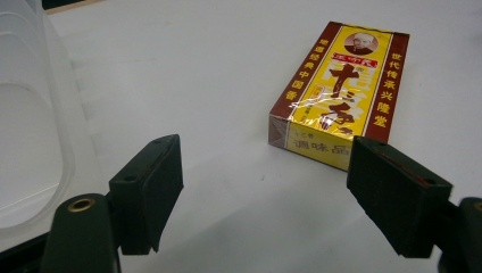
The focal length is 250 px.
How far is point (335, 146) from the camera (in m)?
0.122
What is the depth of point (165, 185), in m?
0.078
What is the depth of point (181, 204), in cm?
12.5
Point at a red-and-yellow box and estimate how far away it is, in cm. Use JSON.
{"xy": [333, 106], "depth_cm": 13.1}
